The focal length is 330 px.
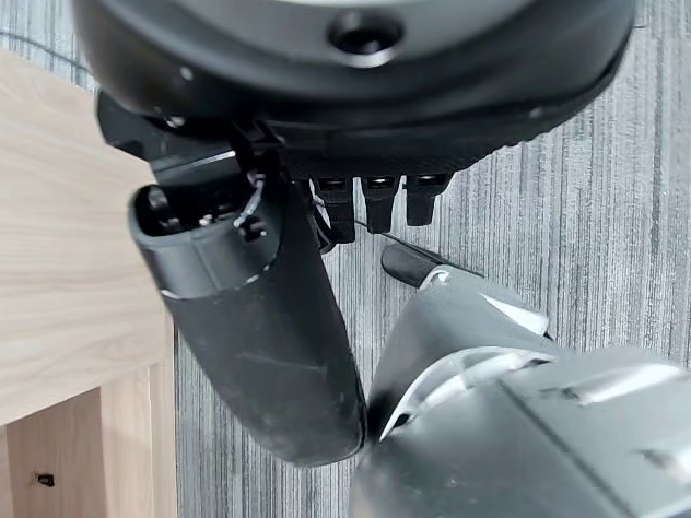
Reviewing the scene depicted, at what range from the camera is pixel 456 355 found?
0.117 metres

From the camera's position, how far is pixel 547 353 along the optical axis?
112mm

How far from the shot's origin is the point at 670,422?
7.5 centimetres

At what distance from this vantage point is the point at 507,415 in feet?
0.312

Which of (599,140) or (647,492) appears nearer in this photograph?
(647,492)

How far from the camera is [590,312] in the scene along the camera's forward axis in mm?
500

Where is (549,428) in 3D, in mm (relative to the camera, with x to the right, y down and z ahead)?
(53, 45, 85)

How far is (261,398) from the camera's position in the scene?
3.23 inches

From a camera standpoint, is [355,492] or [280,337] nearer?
[280,337]

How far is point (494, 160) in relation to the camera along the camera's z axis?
0.518 m

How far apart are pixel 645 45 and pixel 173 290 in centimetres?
70.3

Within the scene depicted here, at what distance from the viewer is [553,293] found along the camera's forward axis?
508mm

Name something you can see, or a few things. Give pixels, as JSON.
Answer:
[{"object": "wood panel", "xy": [61, 271]}]

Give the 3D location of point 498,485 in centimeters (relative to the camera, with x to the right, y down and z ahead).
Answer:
(3.8, 5.6, 8.0)

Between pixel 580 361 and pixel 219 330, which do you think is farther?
pixel 580 361

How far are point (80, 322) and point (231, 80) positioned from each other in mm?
470

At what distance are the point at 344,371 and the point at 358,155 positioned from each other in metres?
0.060

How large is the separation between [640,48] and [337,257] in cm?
54.5
